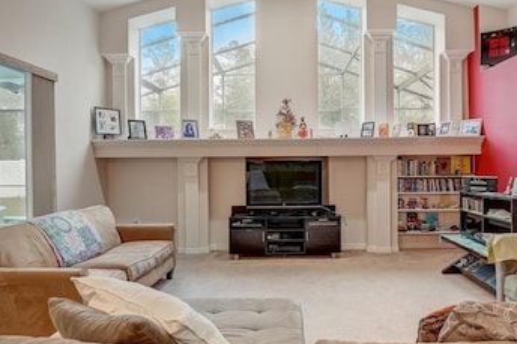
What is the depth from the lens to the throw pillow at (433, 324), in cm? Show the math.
Opposite edges: (416, 341), (455, 306)
True size parallel to the image plane ≈ 16.8 cm
Size in pixels = sqrt((455 - 416)^2 + (341 - 306)^2) = 52 px
Focal length ≈ 410 px
Distance from the camera = focal length * true size / size in pixels = 410 * 16.8 / 52 = 132.5 cm
